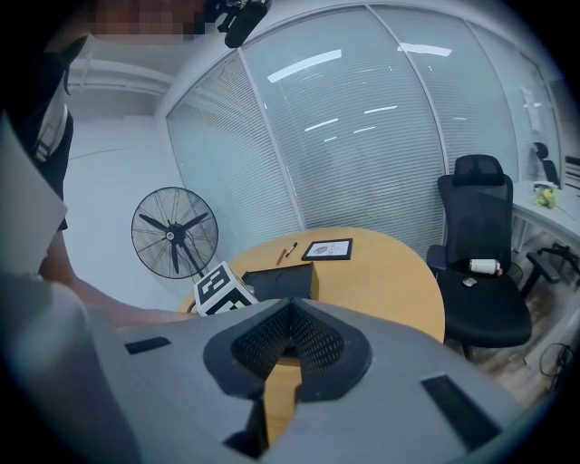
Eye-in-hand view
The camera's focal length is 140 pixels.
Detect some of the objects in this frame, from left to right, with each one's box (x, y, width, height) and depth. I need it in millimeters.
white marker cube: [195, 262, 62, 54]; 150 mm
black box: [242, 263, 77, 38]; 354 mm

